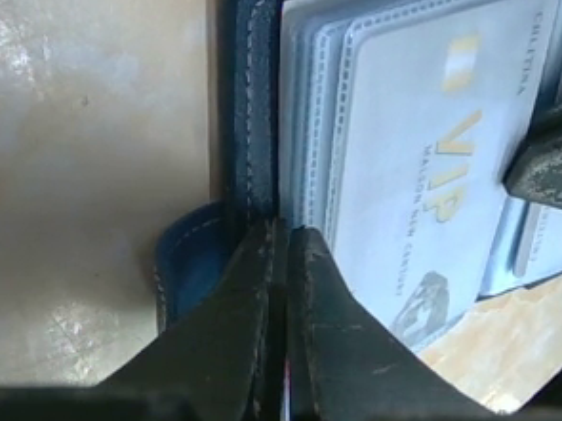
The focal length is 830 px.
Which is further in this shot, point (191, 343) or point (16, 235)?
point (16, 235)

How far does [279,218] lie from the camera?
0.481 feet

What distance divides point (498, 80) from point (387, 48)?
3.6cm

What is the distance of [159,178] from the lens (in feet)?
0.438

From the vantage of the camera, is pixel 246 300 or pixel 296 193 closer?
pixel 246 300

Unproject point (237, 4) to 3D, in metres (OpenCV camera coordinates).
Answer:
(-0.007, -0.032, 0.125)

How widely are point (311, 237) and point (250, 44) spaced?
0.106 ft

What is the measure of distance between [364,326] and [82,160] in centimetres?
5.1

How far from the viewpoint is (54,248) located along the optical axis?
125mm

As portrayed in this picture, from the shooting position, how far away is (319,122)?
0.448 ft

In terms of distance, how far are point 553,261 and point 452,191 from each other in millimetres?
58

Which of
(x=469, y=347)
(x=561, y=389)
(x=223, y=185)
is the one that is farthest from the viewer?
(x=561, y=389)

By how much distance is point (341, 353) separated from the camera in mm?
88

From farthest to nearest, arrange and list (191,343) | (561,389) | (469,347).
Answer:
(561,389) > (469,347) > (191,343)

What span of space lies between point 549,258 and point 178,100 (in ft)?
0.403

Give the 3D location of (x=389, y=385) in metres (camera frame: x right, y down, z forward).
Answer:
(0.010, 0.017, 0.081)

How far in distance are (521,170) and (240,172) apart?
70 mm

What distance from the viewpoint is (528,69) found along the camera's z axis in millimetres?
168

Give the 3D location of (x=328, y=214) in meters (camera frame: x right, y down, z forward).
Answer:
(0.009, 0.000, 0.149)

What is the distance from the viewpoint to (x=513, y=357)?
10.88 inches

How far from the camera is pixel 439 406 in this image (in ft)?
0.274

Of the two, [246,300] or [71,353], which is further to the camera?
[71,353]

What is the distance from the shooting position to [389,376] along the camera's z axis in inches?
3.27
